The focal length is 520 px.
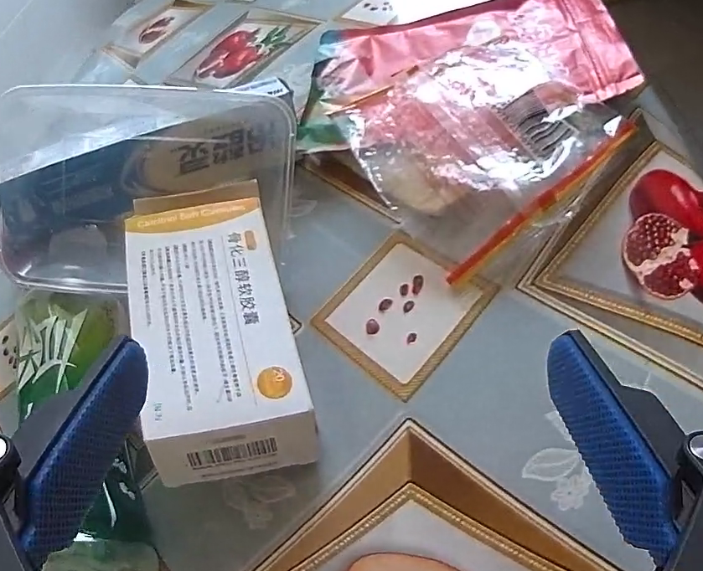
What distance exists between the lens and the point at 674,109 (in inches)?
29.00

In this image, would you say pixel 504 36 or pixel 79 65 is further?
pixel 79 65

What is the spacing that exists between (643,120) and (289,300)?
0.21 m

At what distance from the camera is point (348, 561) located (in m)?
0.18

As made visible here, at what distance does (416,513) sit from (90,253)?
0.718 feet

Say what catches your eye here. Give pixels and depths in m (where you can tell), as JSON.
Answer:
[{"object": "green-labelled bottle", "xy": [60, 339], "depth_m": 0.222}, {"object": "clear zip bag", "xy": [471, 121]}, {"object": "yellow-and-white medicine box", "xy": [219, 339], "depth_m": 0.205}]

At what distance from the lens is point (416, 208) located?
253mm

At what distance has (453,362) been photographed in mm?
213

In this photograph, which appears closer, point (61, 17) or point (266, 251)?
point (266, 251)

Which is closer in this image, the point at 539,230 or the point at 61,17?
the point at 539,230

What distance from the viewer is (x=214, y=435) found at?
189mm

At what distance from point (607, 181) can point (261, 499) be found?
0.21m

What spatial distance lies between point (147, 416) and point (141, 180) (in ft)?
0.48

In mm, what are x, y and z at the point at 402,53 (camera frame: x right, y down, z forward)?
(35, -155, 319)

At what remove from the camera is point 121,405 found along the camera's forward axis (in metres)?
0.10

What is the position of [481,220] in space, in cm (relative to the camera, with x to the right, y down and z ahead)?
(5.8, -2.8, 22.4)

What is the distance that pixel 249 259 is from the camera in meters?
0.23

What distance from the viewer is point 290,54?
38.6cm
